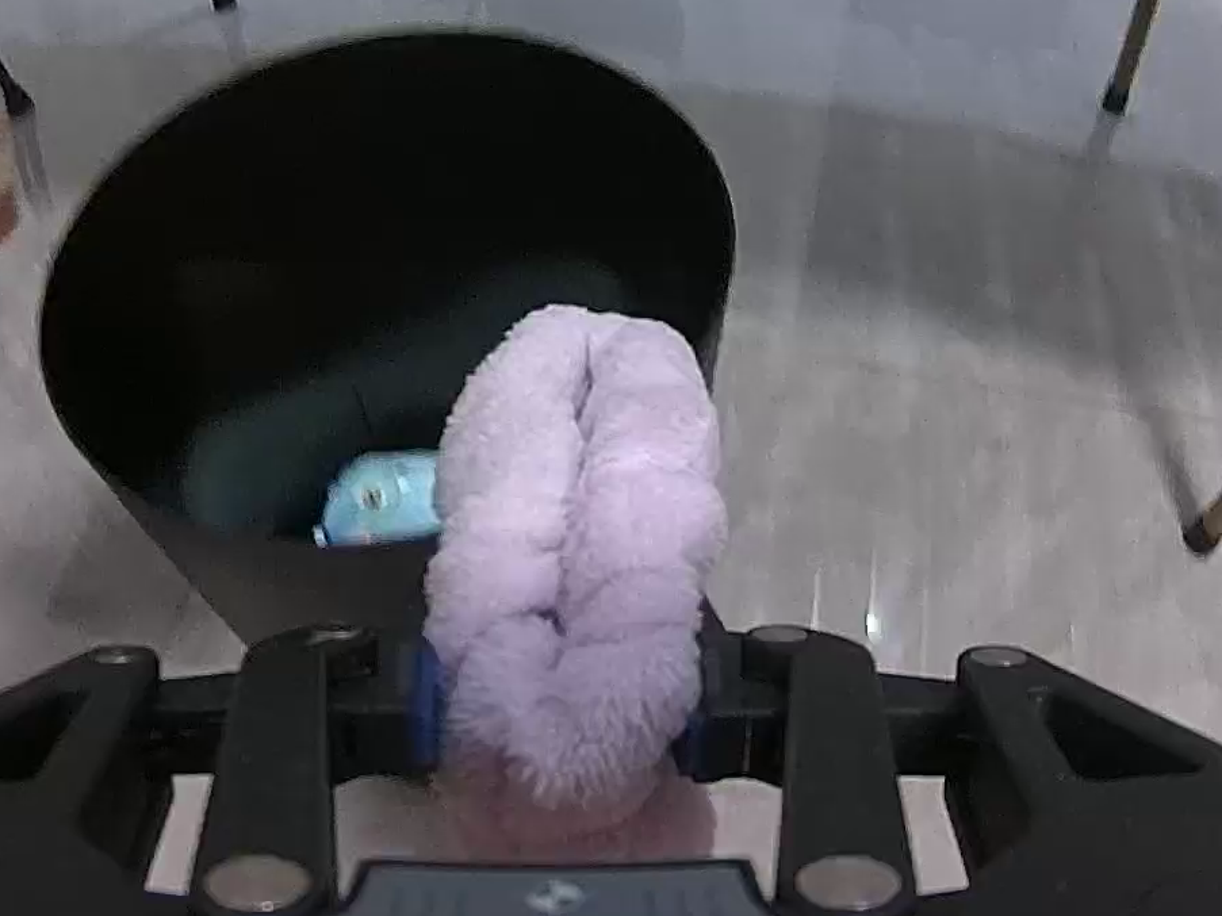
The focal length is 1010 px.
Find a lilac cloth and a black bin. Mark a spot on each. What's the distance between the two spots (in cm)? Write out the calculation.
Lilac cloth: pixel (581, 508), depth ≈ 12.2 cm
Black bin: pixel (280, 294), depth ≈ 42.6 cm
Gap across the image ≈ 13.2 cm
Depth gap = 42.6 − 12.2 = 30.4 cm
Straight-line distance = √(gap across the image² + depth gap²) = √(13.2² + 30.4²) = 33.1 cm
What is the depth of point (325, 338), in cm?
46.1
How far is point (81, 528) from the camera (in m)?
0.550
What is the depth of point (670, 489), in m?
0.123
